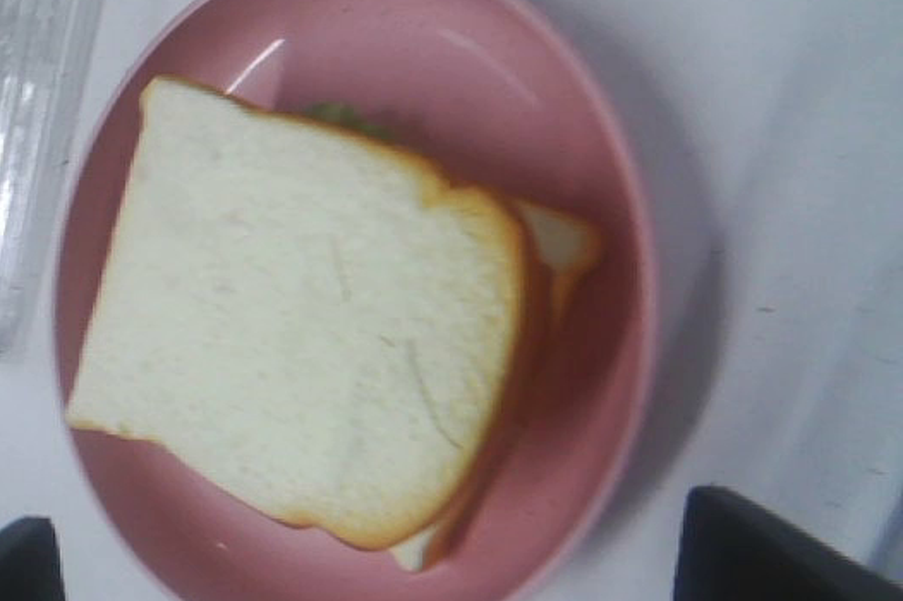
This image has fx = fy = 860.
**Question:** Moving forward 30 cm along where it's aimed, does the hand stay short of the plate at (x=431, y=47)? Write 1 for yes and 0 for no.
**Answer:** 0

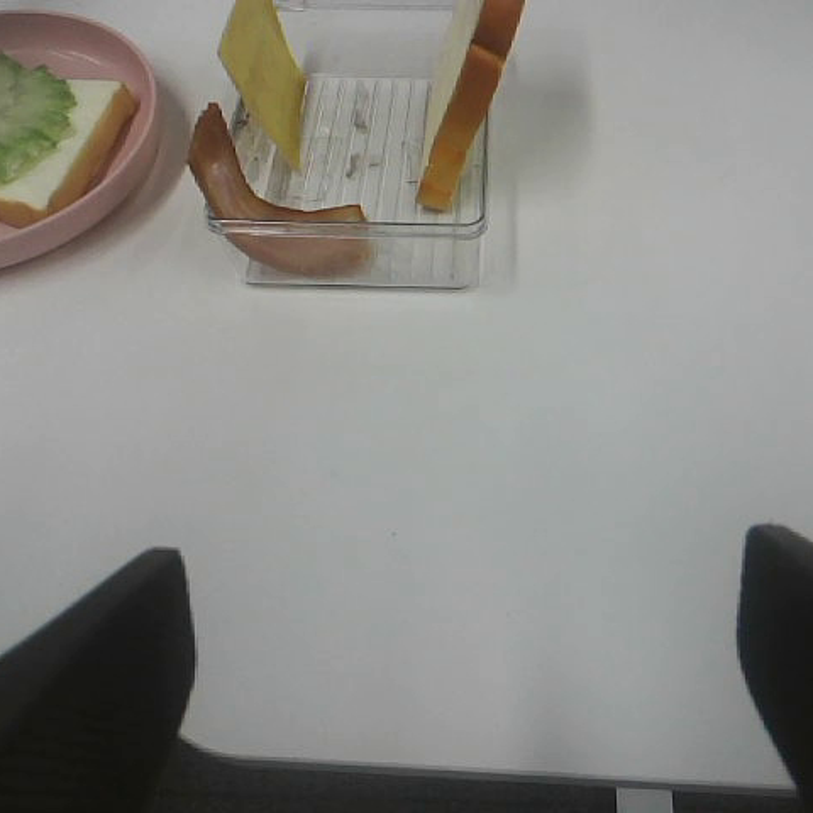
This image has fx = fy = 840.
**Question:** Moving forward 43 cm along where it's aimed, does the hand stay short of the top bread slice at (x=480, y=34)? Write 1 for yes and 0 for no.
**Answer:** 0

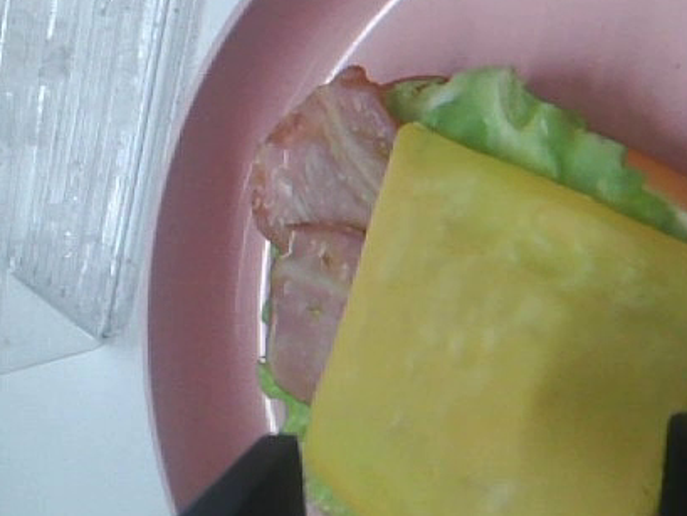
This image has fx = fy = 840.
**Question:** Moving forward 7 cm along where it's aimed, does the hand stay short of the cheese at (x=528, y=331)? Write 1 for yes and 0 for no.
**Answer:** 0

